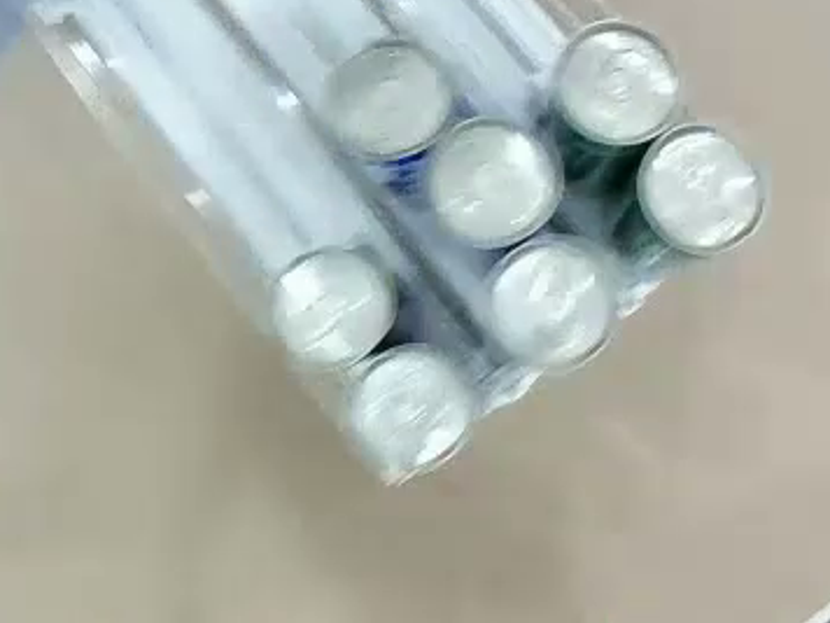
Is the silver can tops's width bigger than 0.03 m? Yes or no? yes
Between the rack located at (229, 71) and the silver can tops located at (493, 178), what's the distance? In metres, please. 0.225
